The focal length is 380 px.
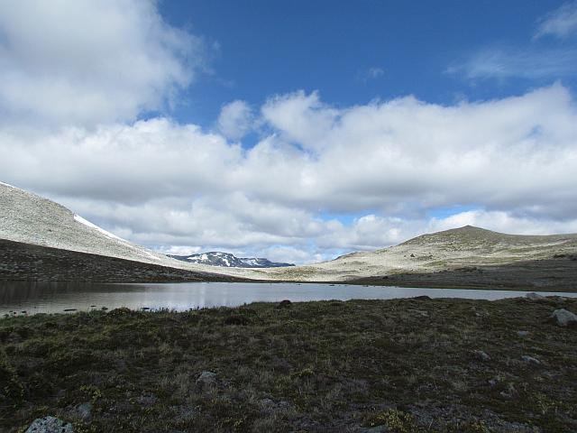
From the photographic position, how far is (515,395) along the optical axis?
52.3ft

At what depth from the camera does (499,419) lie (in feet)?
44.1

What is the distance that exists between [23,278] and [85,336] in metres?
73.2

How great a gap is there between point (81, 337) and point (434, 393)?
18.2m

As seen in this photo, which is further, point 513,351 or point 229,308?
point 229,308

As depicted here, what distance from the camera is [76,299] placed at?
48.3 m

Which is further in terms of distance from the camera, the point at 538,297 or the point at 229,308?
the point at 538,297

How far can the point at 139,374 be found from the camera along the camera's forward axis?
1620cm

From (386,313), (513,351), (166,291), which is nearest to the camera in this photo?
(513,351)

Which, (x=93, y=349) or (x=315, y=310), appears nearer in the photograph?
(x=93, y=349)

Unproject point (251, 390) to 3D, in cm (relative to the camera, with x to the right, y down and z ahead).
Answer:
(-146, 694, 1502)

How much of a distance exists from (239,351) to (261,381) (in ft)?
15.6

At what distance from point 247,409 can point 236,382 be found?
3.04 meters

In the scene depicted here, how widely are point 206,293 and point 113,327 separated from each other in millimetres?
47664

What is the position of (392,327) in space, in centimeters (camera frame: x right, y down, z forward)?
(783, 838, 2825)

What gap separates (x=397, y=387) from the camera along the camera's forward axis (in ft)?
54.3

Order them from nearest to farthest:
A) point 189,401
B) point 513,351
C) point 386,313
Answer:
point 189,401
point 513,351
point 386,313

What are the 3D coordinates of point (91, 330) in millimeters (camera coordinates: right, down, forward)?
(-12240, 7086, 23328)

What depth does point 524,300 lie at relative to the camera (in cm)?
4984

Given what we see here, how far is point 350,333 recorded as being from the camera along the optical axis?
85.3 feet

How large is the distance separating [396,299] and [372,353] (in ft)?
98.5

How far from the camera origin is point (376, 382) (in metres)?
17.0

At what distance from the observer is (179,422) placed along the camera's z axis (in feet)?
38.4
